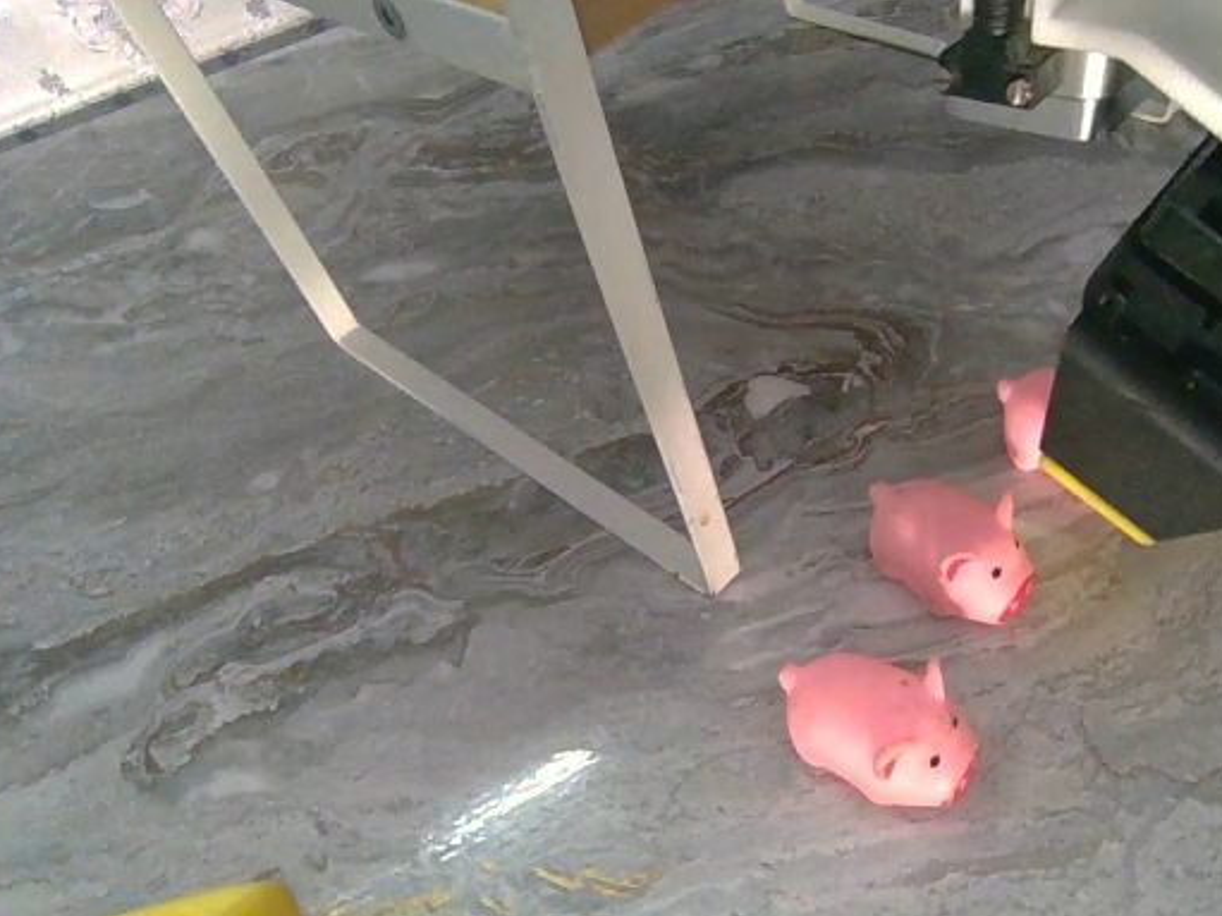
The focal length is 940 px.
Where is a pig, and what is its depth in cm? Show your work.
Position in the image: (874, 725)
Endpoints: (790, 730), (974, 730)
Size in the image = 974 - 790 = 184 px
Real size ≈ 4.4 cm
Depth = focal length * real size / size in the image = 940 * 4.4 / 184 = 22.5 cm
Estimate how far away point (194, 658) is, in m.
0.286
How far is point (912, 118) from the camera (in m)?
0.404
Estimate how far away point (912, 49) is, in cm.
43.5
